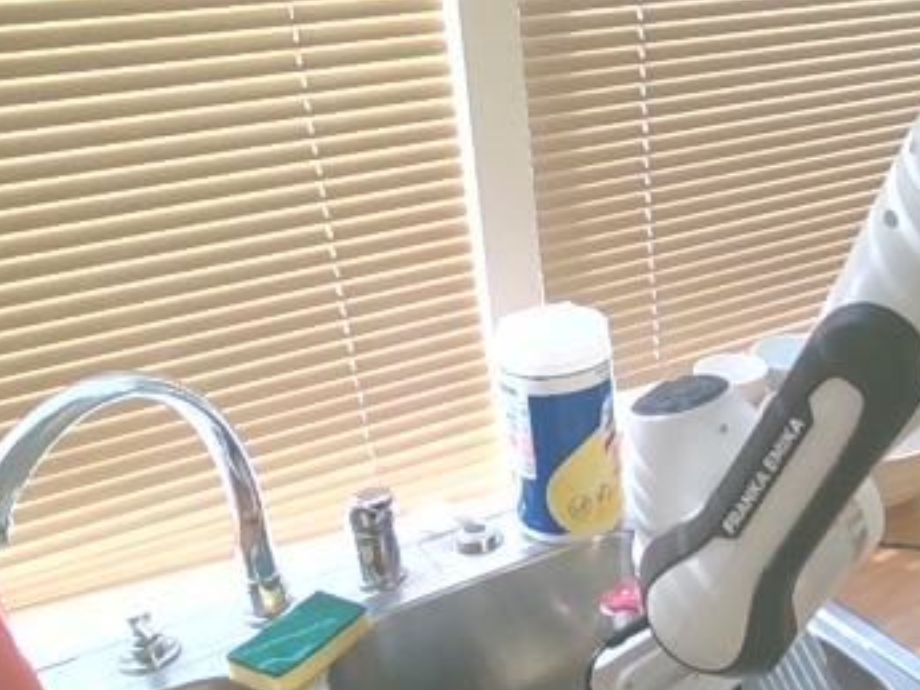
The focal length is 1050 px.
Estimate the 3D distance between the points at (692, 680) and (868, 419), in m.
0.336
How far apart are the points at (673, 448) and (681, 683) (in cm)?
19.4
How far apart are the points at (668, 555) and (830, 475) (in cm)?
12.0
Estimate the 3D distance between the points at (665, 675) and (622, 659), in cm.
4.0
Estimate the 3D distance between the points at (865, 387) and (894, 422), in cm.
2.3
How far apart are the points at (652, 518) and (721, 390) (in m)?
0.098
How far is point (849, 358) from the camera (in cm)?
50.5
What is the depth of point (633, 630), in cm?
73.7
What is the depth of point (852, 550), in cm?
64.6
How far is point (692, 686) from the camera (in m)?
0.771
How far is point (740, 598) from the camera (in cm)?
57.5
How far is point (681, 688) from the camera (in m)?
0.764
